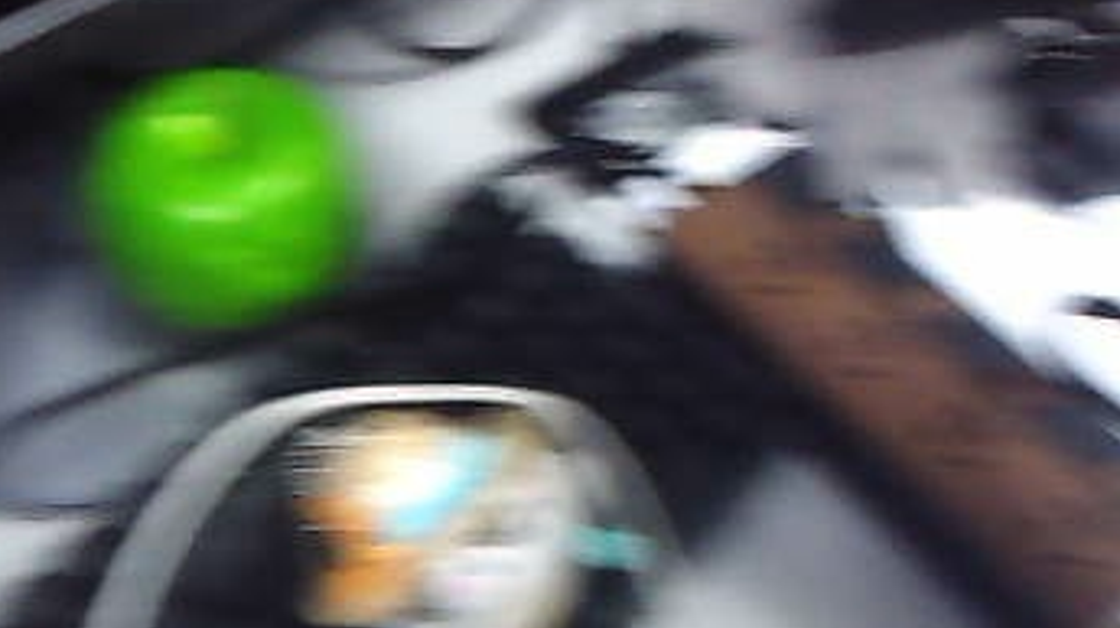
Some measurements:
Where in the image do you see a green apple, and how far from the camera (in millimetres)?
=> x=223, y=193, 433 millimeters
